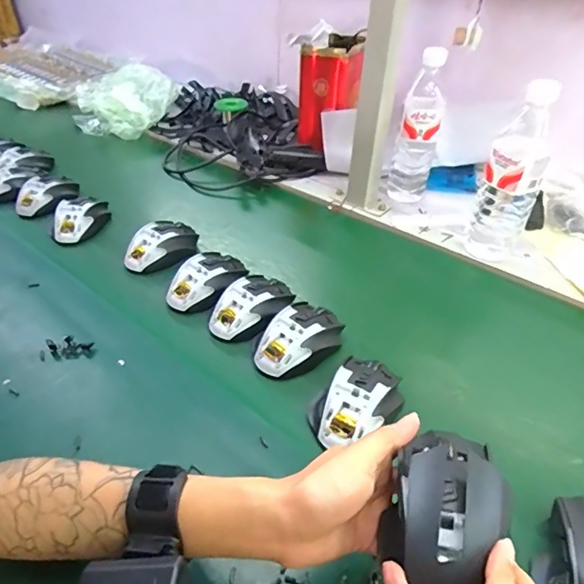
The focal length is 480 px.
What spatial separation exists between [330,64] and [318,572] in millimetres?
771

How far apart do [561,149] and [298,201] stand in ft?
1.446

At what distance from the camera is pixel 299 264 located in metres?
0.869

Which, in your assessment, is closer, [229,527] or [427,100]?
[229,527]

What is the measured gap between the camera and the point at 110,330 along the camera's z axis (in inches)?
21.50

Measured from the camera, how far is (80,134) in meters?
1.074

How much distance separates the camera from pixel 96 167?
103.6cm

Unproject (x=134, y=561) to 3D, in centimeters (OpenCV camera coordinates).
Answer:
(-9.6, 16.4, 27.9)

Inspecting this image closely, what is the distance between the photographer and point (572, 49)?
769 millimetres

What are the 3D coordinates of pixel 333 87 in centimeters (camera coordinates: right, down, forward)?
(7.0, -35.8, 86.2)

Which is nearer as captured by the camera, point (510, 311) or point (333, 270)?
point (510, 311)

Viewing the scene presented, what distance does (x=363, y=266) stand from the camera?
2.846 ft

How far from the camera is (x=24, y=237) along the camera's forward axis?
721 millimetres

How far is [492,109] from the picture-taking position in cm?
84.7

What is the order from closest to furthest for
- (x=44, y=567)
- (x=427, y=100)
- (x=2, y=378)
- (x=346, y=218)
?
(x=44, y=567) < (x=2, y=378) < (x=427, y=100) < (x=346, y=218)

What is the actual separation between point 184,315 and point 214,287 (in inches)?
2.06

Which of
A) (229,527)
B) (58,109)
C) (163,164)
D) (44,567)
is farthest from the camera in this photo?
(58,109)

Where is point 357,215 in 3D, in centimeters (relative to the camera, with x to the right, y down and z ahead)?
(10.6, -12.6, 81.4)

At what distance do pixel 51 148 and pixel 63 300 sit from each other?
0.730 meters

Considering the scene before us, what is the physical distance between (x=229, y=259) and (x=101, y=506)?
1.304ft

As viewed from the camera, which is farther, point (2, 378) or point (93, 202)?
point (93, 202)

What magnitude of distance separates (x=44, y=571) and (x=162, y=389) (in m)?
0.208

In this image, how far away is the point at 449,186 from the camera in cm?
91.2
